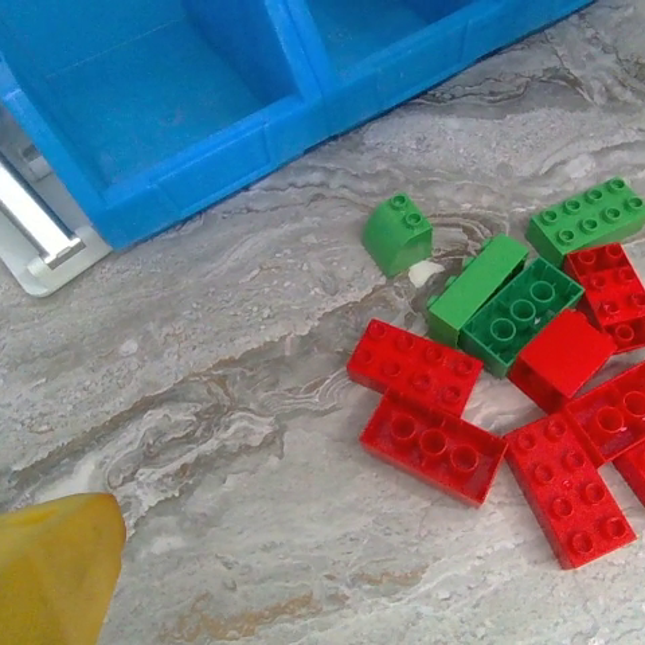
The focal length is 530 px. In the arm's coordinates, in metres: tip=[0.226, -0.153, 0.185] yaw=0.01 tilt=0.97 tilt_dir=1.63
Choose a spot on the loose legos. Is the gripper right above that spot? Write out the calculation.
Loose legos: at (432, 450)
Going straight down, the gripper lands at: (409, 585)
Offset right in the picture ~ 0.014 m
Offset up in the picture ~ 0.057 m
Picture right, in the arm's axes = (cos(yaw), sin(yaw)) = (cos(0.01), sin(0.01)) = (1.000, 0.010)
Picture up, in the arm's axes = (-sin(yaw), cos(yaw)) = (-0.010, 1.000)
Move = offset right * picture right + offset up * picture up = 0.014 * (1.000, 0.010) + 0.057 * (-0.010, 1.000) = (0.013, 0.057) m
Target = tip + move = (0.226, -0.153) + (0.013, 0.057) = (0.239, -0.096) m
Length of the move = sqrt(0.013**2 + 0.057**2) = 0.058 m
Lined up (within 0.02 m)? 0.058 >= 0.02, so no
